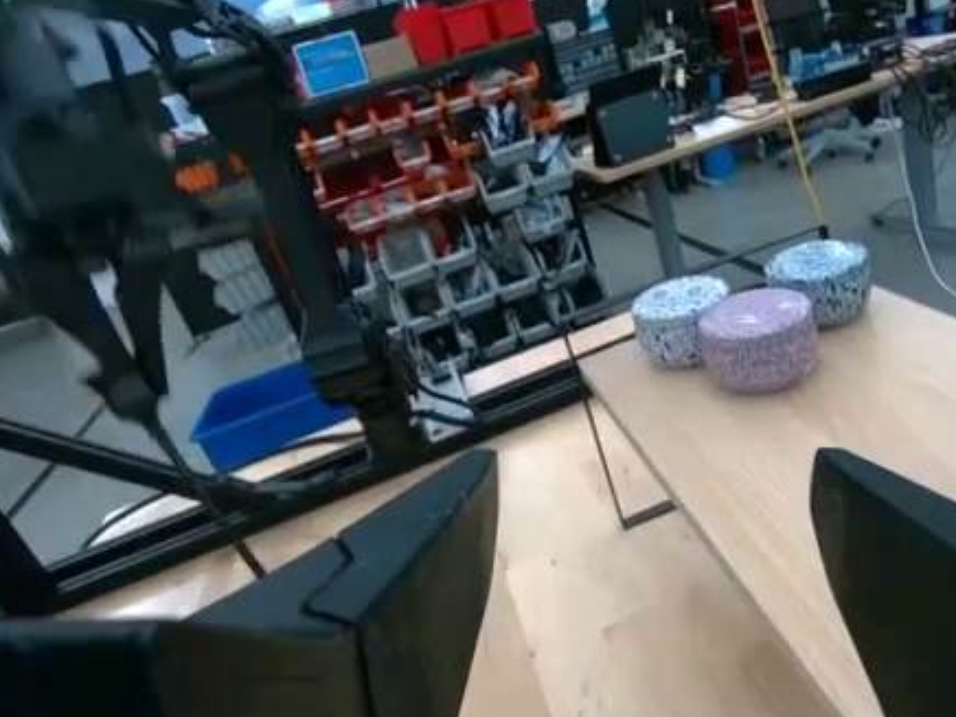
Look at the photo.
Align with the round patterned tin @ <674, 303>: left or right?
(A) left
(B) right
Answer: (B)
Is the purple patterned holder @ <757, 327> left or right of the robot hand?
(A) left
(B) right
Answer: (B)
If we only count the gripper's forward direction, how far is the round patterned tin @ <674, 303> from the fingertips?
(A) 8 inches
(B) 13 inches
Answer: (B)
